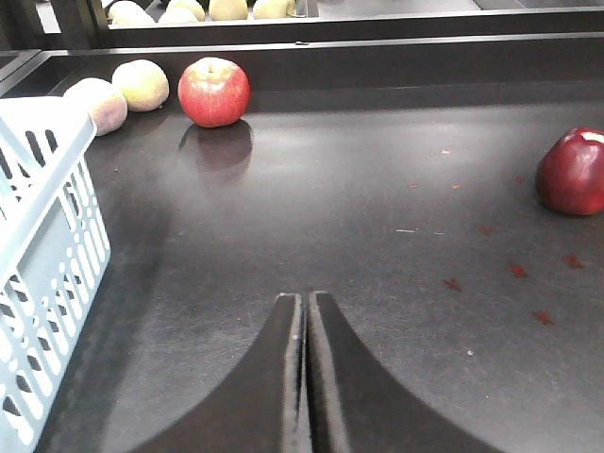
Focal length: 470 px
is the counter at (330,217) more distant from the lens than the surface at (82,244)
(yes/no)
yes
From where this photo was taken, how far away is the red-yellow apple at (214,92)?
64.6 cm
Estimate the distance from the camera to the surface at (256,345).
9.1 cm
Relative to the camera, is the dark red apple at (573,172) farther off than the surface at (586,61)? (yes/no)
no
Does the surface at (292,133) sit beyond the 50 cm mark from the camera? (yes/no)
yes
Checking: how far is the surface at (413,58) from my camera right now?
75.6 cm
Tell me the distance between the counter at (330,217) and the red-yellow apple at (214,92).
26.3 cm
